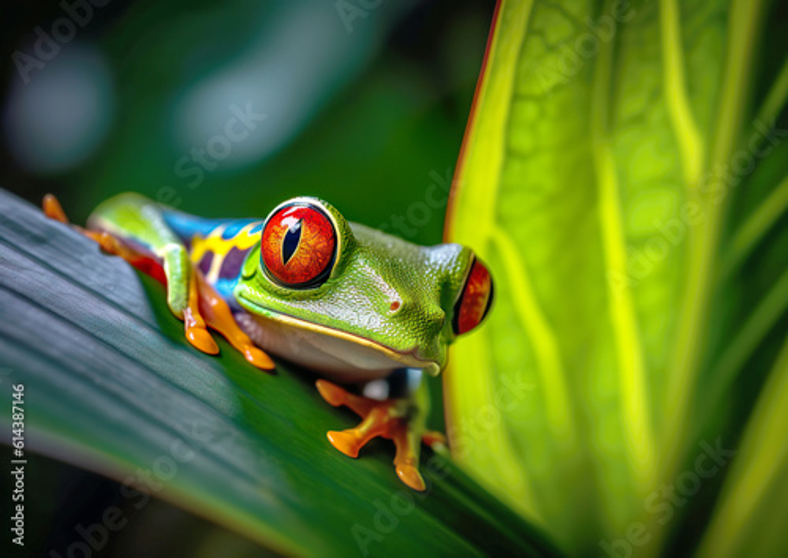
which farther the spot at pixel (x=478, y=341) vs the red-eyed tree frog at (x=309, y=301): spot at pixel (x=478, y=341)
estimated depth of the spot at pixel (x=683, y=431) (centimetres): 8.8
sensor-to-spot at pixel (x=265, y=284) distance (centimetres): 7.8
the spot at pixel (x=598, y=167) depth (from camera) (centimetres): 9.5
